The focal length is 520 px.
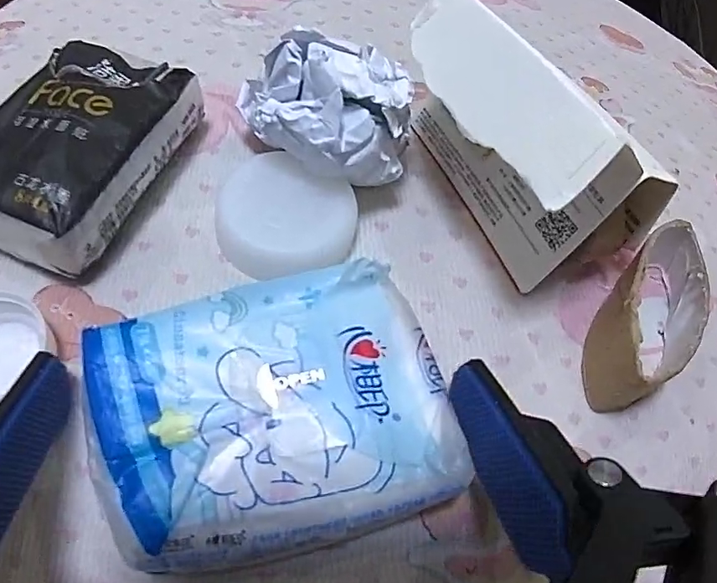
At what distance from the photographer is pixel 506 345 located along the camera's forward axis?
0.136 m

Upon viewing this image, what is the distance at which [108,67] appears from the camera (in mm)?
136

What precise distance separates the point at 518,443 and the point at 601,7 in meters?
0.315

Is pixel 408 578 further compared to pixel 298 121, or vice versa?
pixel 298 121

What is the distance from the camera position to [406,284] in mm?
141

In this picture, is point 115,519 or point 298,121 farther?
point 298,121

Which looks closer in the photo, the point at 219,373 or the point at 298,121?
the point at 219,373

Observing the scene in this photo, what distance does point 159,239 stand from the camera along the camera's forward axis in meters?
0.134

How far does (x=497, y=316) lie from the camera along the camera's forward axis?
14.0cm

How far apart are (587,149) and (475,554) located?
0.092 m

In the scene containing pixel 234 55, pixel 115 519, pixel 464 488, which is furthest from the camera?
pixel 234 55

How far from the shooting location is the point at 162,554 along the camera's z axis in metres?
0.082

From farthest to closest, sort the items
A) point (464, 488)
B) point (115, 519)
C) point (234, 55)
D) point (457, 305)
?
1. point (234, 55)
2. point (457, 305)
3. point (464, 488)
4. point (115, 519)

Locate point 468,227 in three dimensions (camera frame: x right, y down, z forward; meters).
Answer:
(0.034, -0.019, 0.155)

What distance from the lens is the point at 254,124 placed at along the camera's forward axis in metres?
0.137

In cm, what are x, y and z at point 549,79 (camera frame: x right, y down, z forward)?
(4.6, -4.7, 10.7)

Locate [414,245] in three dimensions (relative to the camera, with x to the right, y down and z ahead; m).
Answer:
(0.016, -0.013, 0.148)

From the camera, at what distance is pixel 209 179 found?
0.485 ft

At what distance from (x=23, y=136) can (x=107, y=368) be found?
0.075 m

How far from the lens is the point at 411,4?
0.227m

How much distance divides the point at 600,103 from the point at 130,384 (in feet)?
0.726

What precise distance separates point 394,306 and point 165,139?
0.080 metres

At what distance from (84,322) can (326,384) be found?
65 mm
